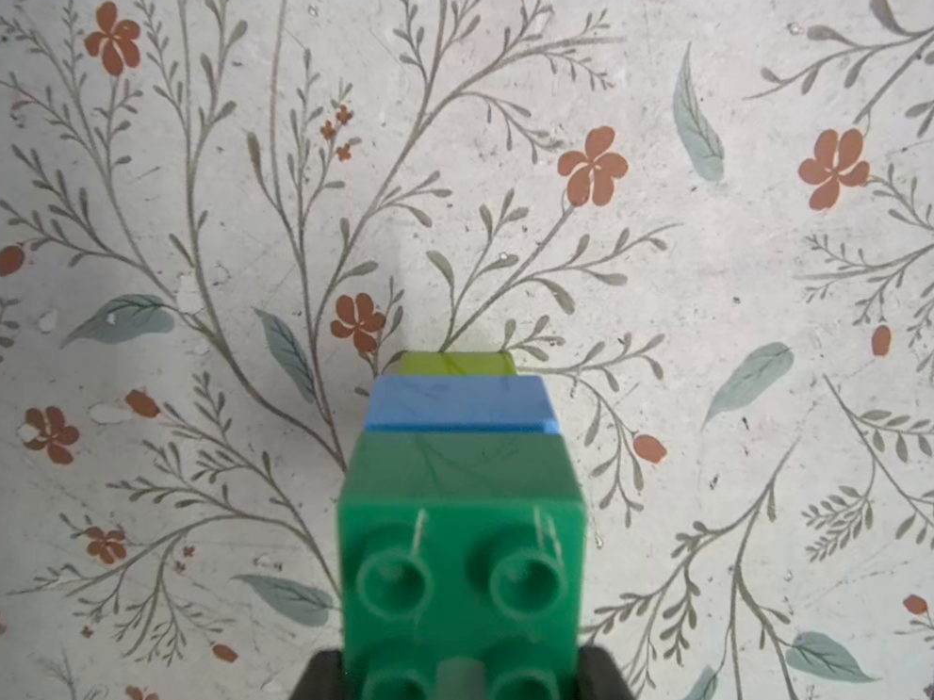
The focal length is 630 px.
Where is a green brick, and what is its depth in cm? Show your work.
Pixel: (459, 508)
Edge pixels: (345, 663), (575, 663)
Apparent size = 575 - 345 = 230 px
Real size ≈ 2.8 cm
Depth = focal length · real size / apparent size = 630 · 2.8 / 230 = 7.7 cm
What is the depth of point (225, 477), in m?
0.18
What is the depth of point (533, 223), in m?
0.16
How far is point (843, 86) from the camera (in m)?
0.16
